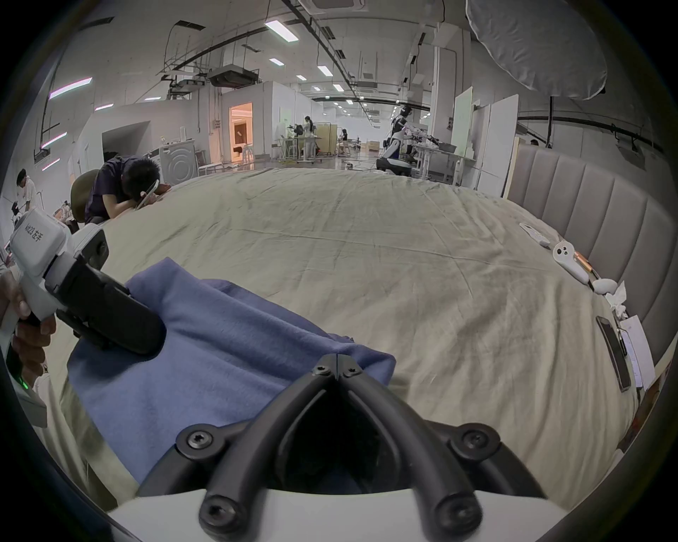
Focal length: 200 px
By my estimate, pixel <293, 109> is 5.54 m from the camera.
The estimated depth of pixel <451, 170> from the camera is 4.07 m.
The camera's distance to pixel <439, 168> is greater than its distance to pixel <383, 246> by 3.99 m.
The distance of pixel <439, 168> from pixel <209, 152> is about 7.34 m.
The z-distance from the camera to pixel <202, 266> is 0.22 m.
Between pixel <178, 168> and pixel <209, 152>, the one that comes first in depth is pixel <178, 168>.
